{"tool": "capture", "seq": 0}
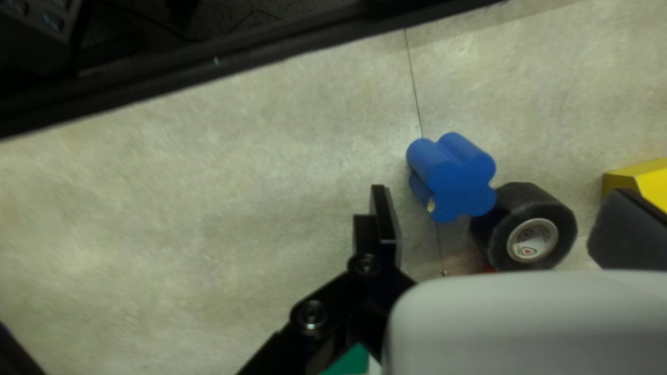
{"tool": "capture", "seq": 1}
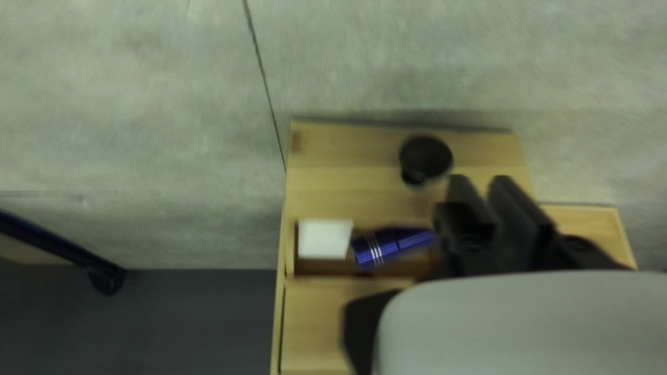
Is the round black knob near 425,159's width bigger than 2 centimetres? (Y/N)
Y
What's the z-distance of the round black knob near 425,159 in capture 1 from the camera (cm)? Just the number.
22.2
